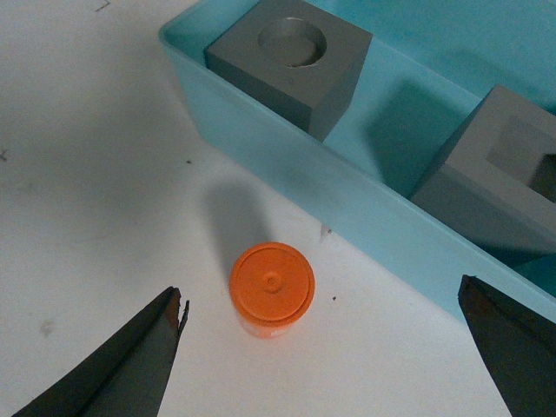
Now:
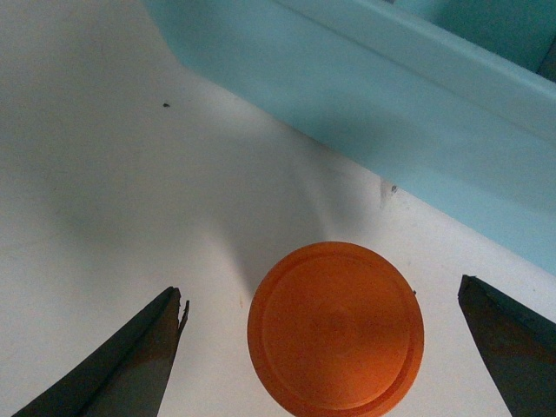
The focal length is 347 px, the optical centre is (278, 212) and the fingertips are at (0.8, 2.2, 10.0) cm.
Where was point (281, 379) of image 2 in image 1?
[245, 307]
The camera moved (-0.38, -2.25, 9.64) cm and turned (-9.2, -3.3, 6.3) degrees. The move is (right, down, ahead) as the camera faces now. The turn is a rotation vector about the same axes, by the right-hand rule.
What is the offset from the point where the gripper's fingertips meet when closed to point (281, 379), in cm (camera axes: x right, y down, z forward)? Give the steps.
Same point in image 1: (245, 307)
Lens distortion: small
Without the rotation = (245, 307) rotated by (9.2, 3.3, -6.3) degrees = (273, 251)
Parallax in y = 251 - 379 = -128 px
Pixels from centre = 251 - 212 = 39 px
Depth = (focal length × move down - pixels from centre × move ahead) / parallax = (347 × (-2.25) - 39 × 9.64) / (-128) = (-780.75 - 375.96) / (-128) = -1156.71 / (-128) = 9.0 cm
Right of the camera = (x - centre x) × depth / focal length = (281 - 278) × 9.0 / 347 = 0.1 cm
Down from the camera = (y - centre y) × depth / focal length = (379 - 212) × 9.0 / 347 = 4.3 cm
Offset = (right, down, depth) - fingertips = (0.1, 4.3, 9.0) - (0.8, 2.2, 10.0) = (-0.7, 2.1, -1.0) cm
Between the fingers? maybe
